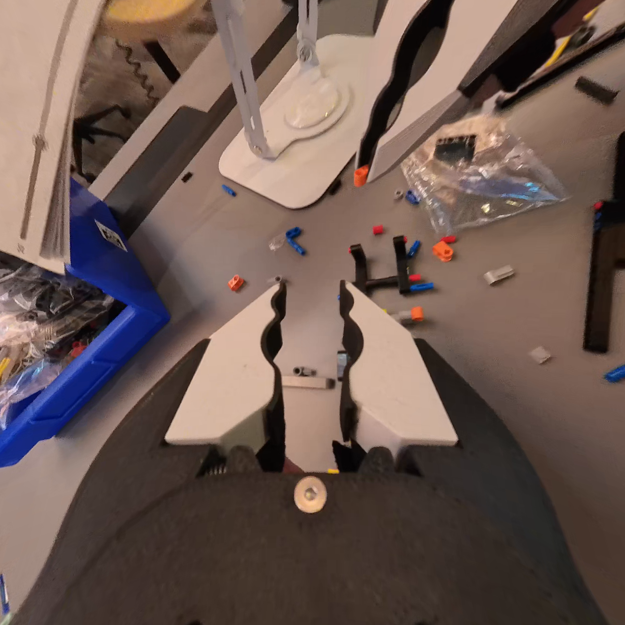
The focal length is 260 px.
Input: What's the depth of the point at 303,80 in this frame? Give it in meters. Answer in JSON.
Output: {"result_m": 0.316}
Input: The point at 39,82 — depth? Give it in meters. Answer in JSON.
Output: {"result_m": 0.111}
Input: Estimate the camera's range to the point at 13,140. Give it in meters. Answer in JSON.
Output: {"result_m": 0.117}
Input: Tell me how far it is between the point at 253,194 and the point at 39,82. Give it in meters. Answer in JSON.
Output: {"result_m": 0.196}
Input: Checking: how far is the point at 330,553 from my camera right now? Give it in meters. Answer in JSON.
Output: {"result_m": 0.042}
